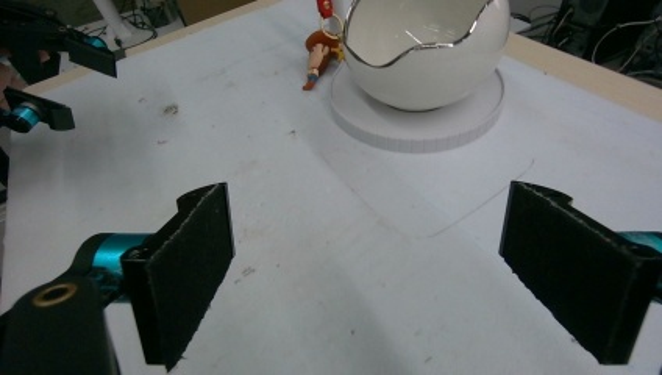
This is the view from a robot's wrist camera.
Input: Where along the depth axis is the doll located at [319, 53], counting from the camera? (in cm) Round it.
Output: I'd say 37cm.
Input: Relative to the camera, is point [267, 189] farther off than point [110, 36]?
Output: no
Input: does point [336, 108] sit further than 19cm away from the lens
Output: yes
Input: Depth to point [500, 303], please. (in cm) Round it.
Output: It's about 20cm away.
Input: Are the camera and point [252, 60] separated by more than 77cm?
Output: no
